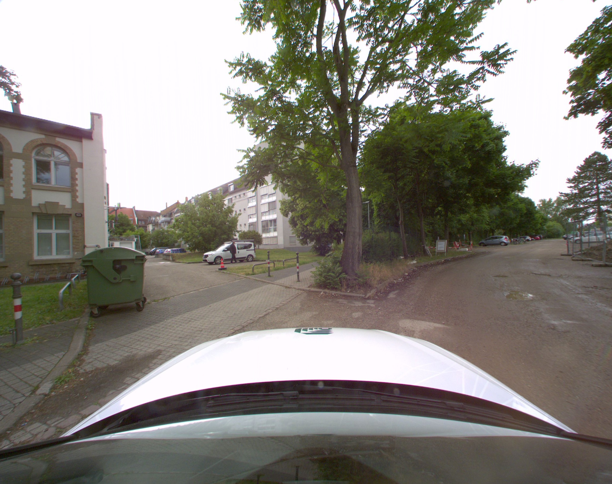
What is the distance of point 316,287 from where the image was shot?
6.92 metres

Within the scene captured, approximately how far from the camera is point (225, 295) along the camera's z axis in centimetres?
662

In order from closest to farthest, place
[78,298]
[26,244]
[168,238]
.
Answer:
1. [78,298]
2. [26,244]
3. [168,238]

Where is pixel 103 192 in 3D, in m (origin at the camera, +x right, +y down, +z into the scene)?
(-11.46, -2.63, 12.67)

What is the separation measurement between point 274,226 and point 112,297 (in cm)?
3723

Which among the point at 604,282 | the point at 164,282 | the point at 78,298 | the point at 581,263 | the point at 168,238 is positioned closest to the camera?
the point at 78,298

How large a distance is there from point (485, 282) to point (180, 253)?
1209 inches

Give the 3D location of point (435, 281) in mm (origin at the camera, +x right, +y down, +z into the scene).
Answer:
(4124, 1340, 7549)

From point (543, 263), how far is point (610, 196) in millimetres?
55252

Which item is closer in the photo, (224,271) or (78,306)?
(78,306)

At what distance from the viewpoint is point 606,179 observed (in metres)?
43.6

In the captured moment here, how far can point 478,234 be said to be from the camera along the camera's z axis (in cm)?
4504

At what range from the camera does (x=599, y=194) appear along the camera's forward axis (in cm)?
4381

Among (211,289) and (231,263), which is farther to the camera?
(231,263)

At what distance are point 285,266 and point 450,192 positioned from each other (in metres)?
11.2

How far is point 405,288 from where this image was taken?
6732 mm

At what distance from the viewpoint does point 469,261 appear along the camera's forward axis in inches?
513

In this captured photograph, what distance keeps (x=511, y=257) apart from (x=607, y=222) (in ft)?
16.7

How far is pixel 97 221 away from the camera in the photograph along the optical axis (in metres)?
12.5

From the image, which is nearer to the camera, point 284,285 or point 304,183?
point 304,183

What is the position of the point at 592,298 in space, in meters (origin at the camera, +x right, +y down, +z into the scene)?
(6.29, 1.26, 5.10)

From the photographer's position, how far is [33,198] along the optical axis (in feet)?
36.5

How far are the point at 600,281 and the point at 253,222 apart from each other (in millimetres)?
42533
